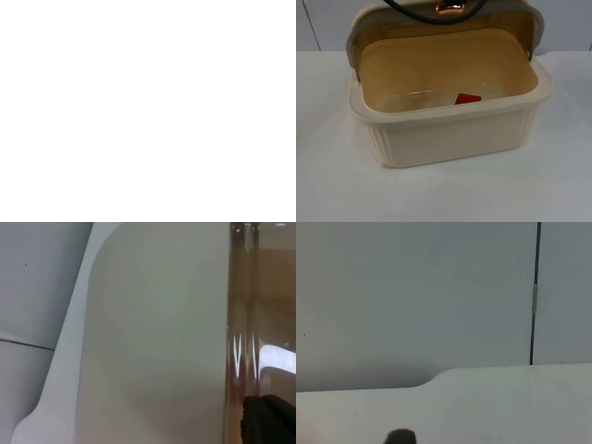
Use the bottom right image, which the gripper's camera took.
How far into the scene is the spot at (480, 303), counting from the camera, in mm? The depth is 569 millimetres.
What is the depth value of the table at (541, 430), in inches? Around 23.0 inches.
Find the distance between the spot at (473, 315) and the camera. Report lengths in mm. That's 584 millimetres.
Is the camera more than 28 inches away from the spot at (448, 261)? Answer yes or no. No.
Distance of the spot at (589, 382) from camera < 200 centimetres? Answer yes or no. Yes.
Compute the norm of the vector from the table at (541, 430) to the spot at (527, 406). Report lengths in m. roughly 0.038 metres
